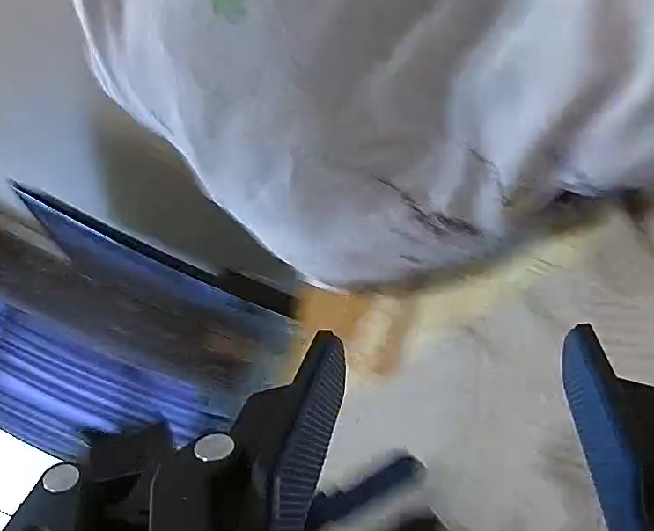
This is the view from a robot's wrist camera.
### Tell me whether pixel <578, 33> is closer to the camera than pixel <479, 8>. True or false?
True

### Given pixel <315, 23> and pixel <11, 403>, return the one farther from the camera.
Pixel <11, 403>

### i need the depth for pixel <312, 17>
About 0.190 m

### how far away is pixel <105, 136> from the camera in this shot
About 0.892 m

